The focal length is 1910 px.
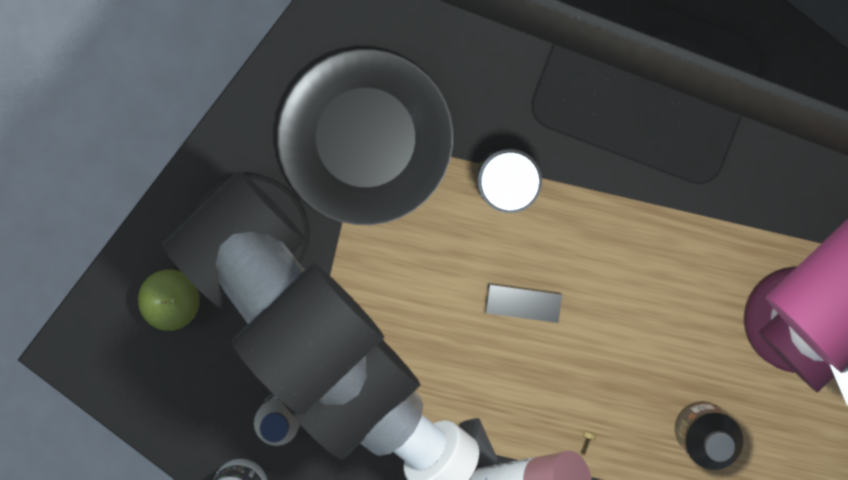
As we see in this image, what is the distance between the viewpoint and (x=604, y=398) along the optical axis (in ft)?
6.91

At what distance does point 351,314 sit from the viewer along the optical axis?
1.74 meters

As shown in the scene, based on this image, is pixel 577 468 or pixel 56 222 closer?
pixel 577 468

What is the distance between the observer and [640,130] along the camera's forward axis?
208.2cm

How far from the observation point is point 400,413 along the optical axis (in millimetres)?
1865

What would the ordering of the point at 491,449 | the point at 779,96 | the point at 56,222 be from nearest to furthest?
the point at 779,96, the point at 491,449, the point at 56,222

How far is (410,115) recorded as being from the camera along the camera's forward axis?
2.09 meters

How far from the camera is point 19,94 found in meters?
2.77

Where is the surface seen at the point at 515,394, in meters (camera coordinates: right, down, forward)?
(0.101, 0.170, 2.106)

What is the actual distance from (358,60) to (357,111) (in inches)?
2.21

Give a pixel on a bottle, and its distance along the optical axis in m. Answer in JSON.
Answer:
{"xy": [709, 435], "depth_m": 1.987}

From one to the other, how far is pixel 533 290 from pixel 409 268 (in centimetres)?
13.9

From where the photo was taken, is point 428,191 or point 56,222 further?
point 56,222

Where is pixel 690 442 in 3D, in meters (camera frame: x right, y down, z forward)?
(0.281, 0.213, 2.012)

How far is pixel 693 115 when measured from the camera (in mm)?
2082

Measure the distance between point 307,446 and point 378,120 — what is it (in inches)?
14.50

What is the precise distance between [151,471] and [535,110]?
3.292 feet

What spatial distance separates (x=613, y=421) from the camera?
210.8 centimetres
